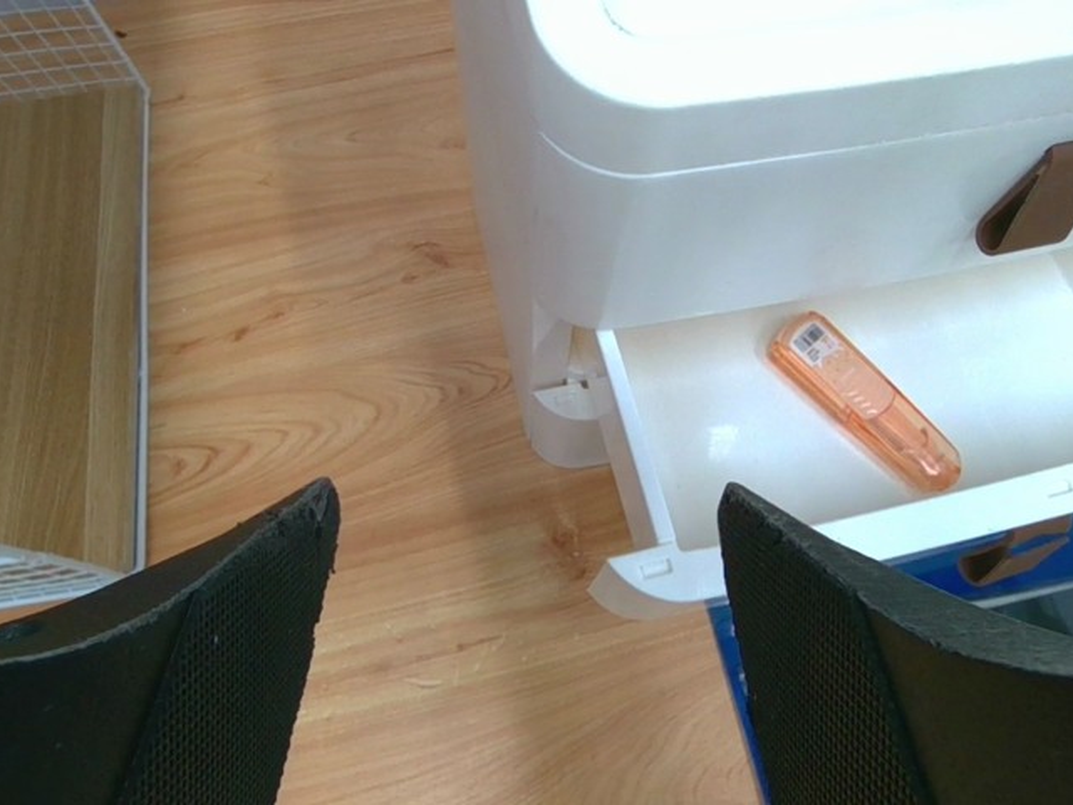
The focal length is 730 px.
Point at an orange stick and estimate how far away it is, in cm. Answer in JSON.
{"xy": [860, 399], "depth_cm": 27.5}
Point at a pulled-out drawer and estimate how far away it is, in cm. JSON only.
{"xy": [1011, 327], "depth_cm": 30.1}
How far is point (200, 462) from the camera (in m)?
0.367
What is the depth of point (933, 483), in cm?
26.7
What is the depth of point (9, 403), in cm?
36.5
